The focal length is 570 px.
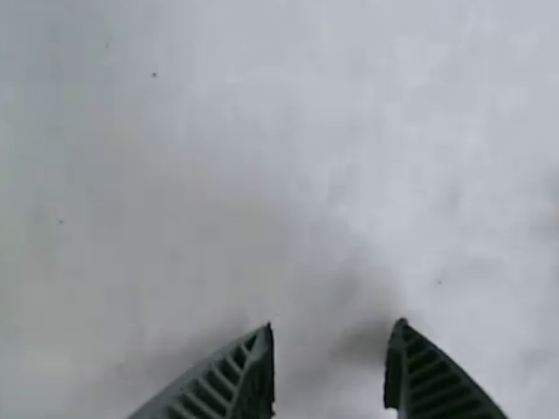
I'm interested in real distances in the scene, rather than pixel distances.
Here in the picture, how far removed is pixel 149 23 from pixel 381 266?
3.00 inches

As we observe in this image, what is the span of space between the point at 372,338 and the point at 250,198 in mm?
42

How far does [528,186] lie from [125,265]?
0.092 meters

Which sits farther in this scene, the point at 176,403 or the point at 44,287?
the point at 44,287

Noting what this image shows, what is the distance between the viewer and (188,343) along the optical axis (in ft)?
0.430

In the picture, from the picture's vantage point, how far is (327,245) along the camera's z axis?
0.128 metres

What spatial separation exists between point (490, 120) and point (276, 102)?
0.154 feet

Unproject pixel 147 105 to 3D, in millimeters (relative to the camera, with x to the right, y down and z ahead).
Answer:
(-30, -24, 134)

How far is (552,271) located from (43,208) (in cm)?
11.6

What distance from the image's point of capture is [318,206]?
0.421 ft

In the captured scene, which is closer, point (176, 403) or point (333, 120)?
point (176, 403)

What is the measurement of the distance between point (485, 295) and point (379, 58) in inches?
2.26

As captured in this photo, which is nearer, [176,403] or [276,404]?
[176,403]

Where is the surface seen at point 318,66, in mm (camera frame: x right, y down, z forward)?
(9, -32, 129)

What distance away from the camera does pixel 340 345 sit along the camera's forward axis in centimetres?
12.7

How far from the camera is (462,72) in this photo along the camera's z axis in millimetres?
125

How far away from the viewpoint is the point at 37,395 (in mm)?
135

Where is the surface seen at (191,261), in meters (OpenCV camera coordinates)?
(-0.020, 0.012, 0.132)

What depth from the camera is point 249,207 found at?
130 millimetres

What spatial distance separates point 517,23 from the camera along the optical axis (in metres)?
0.124

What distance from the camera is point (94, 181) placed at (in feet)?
0.443
